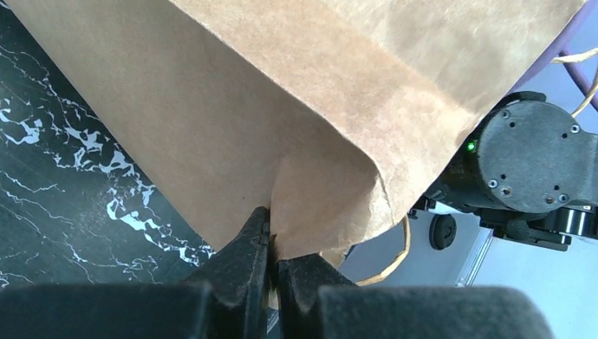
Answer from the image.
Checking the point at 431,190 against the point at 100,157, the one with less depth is the point at 431,190.
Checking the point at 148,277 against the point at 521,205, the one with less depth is the point at 521,205.
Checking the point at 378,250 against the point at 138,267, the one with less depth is the point at 138,267.
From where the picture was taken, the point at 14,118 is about 329 mm away.
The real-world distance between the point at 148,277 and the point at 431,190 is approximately 330 mm.
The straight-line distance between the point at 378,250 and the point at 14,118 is 592 mm.
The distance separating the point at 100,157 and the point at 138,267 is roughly 133 mm.
